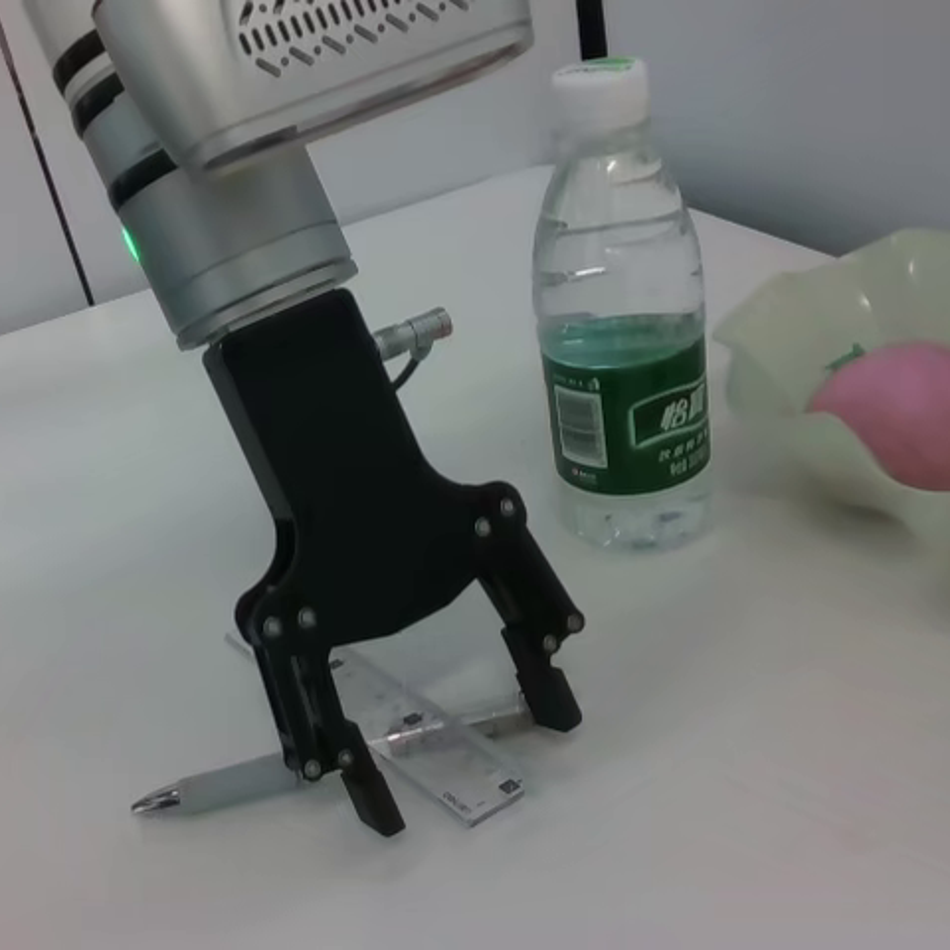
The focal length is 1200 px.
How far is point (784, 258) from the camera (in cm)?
67.5
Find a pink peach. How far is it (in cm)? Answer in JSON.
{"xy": [899, 406], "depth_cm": 42.1}
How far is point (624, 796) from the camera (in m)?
0.36
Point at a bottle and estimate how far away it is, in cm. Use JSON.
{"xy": [616, 297], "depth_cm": 41.0}
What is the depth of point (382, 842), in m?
0.36
